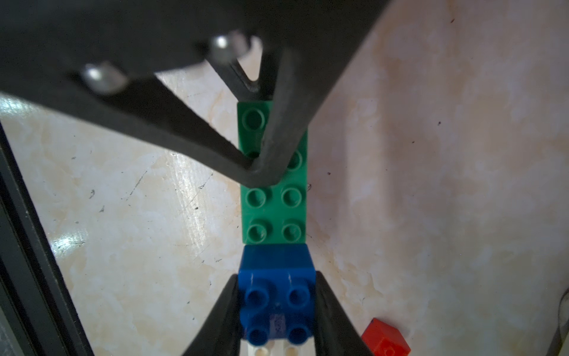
the green brick at column 274, row 212 depth from viewpoint - 95 mm
the blue brick at column 277, row 262 z-depth - 87 mm
the surface at column 437, row 41 camera depth - 160 mm
straight-line distance the blue brick at column 277, row 262 to the green brick at column 274, row 212 - 20 mm
the surface at column 73, row 344 observed depth - 189 mm
the surface at column 229, row 331 camera depth - 68 mm
the surface at column 327, row 245 camera distance - 186 mm
